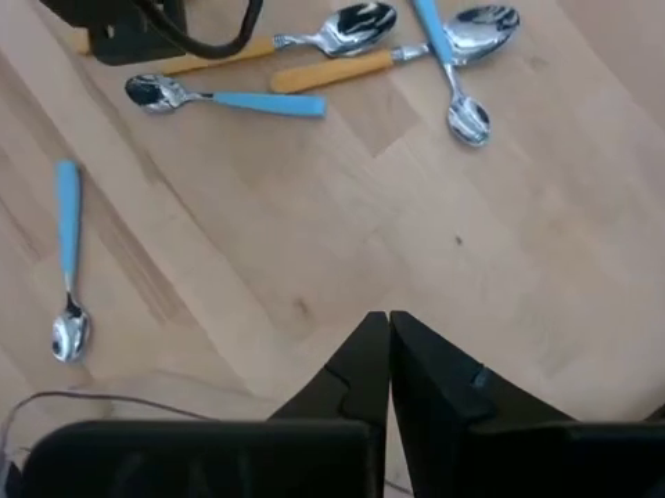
### How far does the spot at pixel 367,188 lie from the point of view of this shot? Measure in metres. Round it. Number only.
0.35

### In this picture, how far from the camera is the spot at pixel 45,68? Measure in metres. Round it. Number only.
0.37

### I want to know how far the spot at pixel 81,357 is from the spot at pixel 45,68. Measure in metres. Round it. Number only.
0.24

### Of the spot at pixel 383,381 and the spot at pixel 184,325, which one is farther from the camera?
spot at pixel 184,325

### Along the viewing direction, how far away is the spot at pixel 601,407? Measure in metres. Round it. Number only.
0.33

### Estimate depth: the spot at pixel 47,340. Measure in metres. Round it. Number only.
0.36

### If you stretched a string from the spot at pixel 601,407 straight to the spot at pixel 47,340, how long would it be? Measure in metres. Round it. Number only.
0.44

